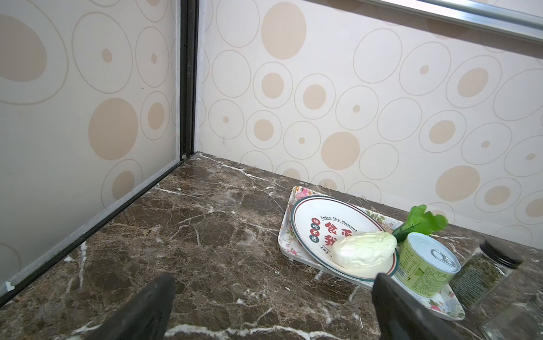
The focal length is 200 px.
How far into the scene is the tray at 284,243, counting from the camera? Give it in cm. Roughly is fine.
About 34cm
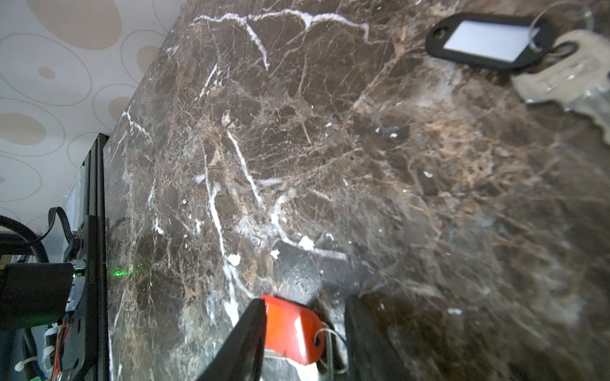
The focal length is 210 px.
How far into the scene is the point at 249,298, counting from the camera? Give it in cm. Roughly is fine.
About 13cm
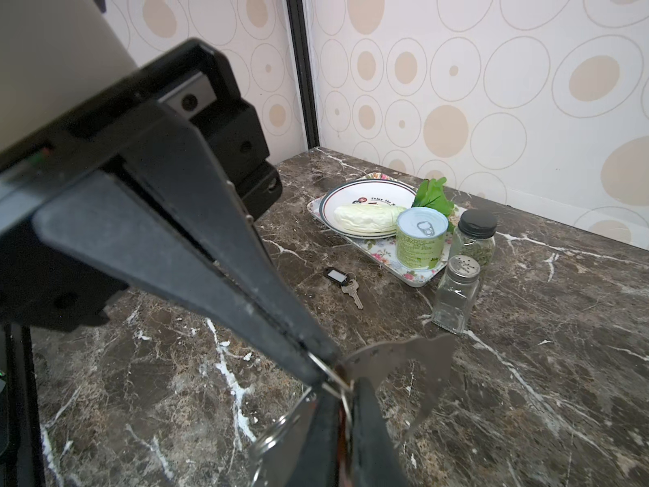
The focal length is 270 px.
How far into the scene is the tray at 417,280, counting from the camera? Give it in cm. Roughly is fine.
About 39cm
